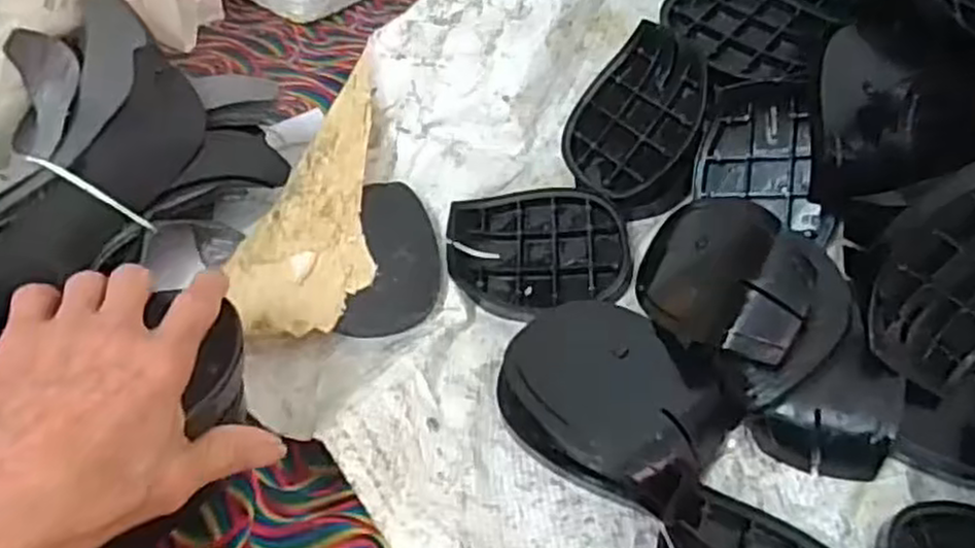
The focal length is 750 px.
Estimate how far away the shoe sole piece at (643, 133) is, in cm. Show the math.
Edges: (690, 42), (587, 191)
Actual size ~ 12.6 cm
Size in pixels = sqrt((690 - 587)**2 + (191 - 42)**2) = 181 px
Depth = focal length * actual size / size in pixels = 750 * 12.6 / 181 = 52.2 cm
